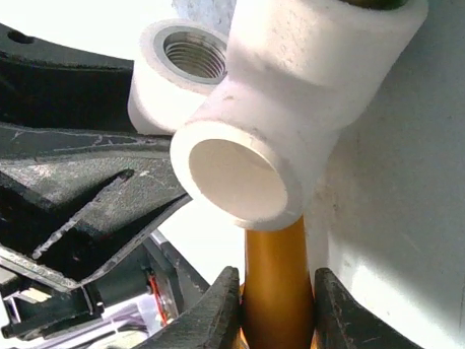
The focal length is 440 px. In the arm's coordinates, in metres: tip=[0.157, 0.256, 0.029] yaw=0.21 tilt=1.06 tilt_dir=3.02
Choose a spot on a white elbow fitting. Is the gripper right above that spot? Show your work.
White elbow fitting: at (315, 47)
Going straight down, the gripper lands at: (337, 255)
Offset right in the image ≈ 0.026 m, after correcting for the viewing angle (in raw pixels, the point is left of the landing spot)
Offset up in the image ≈ 0.080 m
Image right, in the arm's axes = (cos(yaw), sin(yaw)) = (cos(0.21), sin(0.21)) = (0.978, 0.208)
Image up, in the arm's axes = (-sin(yaw), cos(yaw)) = (-0.208, 0.978)
Move = offset right × image right + offset up × image up = 0.026 × (0.978, 0.208) + 0.080 × (-0.208, 0.978) = (0.009, 0.084) m
Goal = tip + move = (0.157, 0.256) + (0.009, 0.084) = (0.166, 0.340) m
Distance to move = √(0.009² + 0.084²) = 0.084 m
Lined up (within 0.02 m)? 0.084 ≥ 0.02, so no
